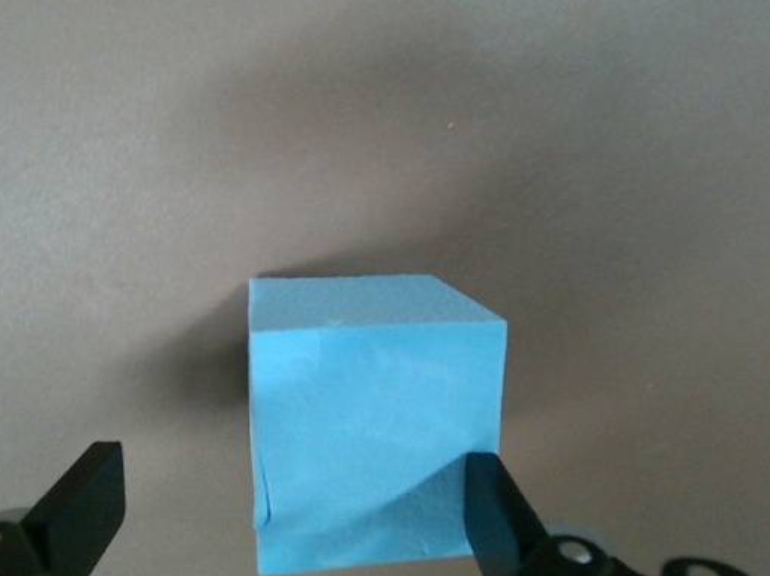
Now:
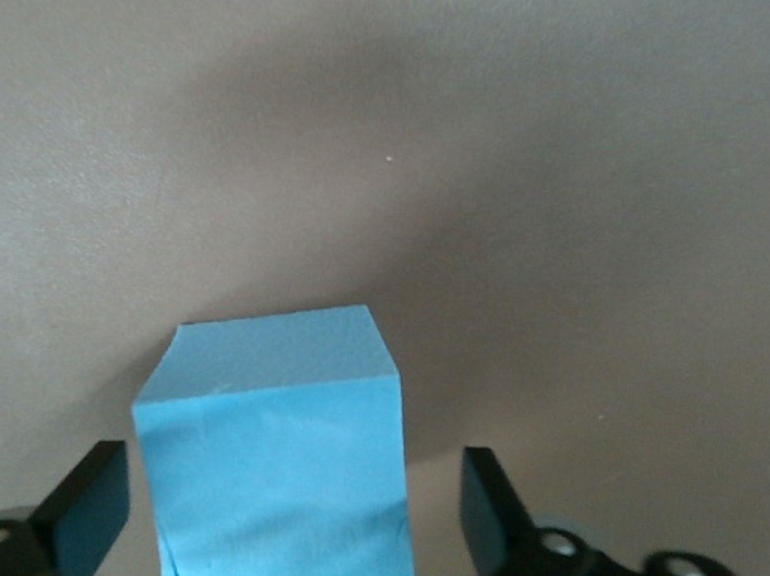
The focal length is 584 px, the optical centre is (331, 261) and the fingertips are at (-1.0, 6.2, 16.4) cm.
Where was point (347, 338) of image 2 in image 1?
[432, 295]
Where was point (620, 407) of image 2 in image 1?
[659, 386]
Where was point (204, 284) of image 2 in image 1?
[269, 246]
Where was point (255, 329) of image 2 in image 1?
[332, 285]
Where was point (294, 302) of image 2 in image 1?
[357, 265]
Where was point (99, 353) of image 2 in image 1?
[165, 312]
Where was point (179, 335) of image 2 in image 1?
[254, 287]
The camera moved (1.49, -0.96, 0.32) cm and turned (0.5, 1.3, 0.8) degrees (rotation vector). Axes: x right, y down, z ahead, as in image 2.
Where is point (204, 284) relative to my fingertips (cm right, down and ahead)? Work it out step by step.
Match in image 1: (269, 246)
Lens distortion: small
Without the rotation = (269, 246) rotated by (-0.5, -1.3, -0.8) degrees = (255, 252)
Disparity in x = 255 - 204 = 51 px
Pixels from centre = 255 - 331 = -76 px
Depth = (focal length * move right - pixels from centre * move ahead) / disparity = (584 * 1.49 - (-76) * 0.32) / 51 = (870.16 - (-24.32)) / 51 = 894.48 / 51 = 17.5 cm
Right of the camera = (x - centre x) * depth / focal length = (204 - 331) * 17.5 / 584 = -3.8 cm
Down from the camera = (y - centre y) * depth / focal length = (284 - 261) * 17.5 / 584 = 0.7 cm
Offset = (right, down, depth) - fingertips = (-3.8, 0.7, 17.5) - (-1.0, 6.2, 16.4) = (-2.8, -5.5, 1.1) cm
If I closed now, would that point be between the fingertips? no
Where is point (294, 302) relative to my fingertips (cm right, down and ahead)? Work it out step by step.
Match in image 1: (357, 265)
Lens distortion: small
Without the rotation = (357, 265) rotated by (-0.5, -1.3, -0.8) degrees = (344, 270)
Disparity in x = 344 - 294 = 50 px
Pixels from centre = 344 - 331 = 13 px
Depth = (focal length * move right - pixels from centre * move ahead) / disparity = (584 * 1.49 - 13 * 0.32) / 50 = (870.16 - 4.16) / 50 = 866 / 50 = 17.3 cm
Right of the camera = (x - centre x) * depth / focal length = (294 - 331) * 17.3 / 584 = -1.1 cm
Down from the camera = (y - centre y) * depth / focal length = (302 - 261) * 17.3 / 584 = 1.2 cm
Offset = (right, down, depth) - fingertips = (-1.1, 1.2, 17.3) - (-1.0, 6.2, 16.4) = (-0.1, -5.0, 0.9) cm
If I closed now, would that point be between the fingertips? no
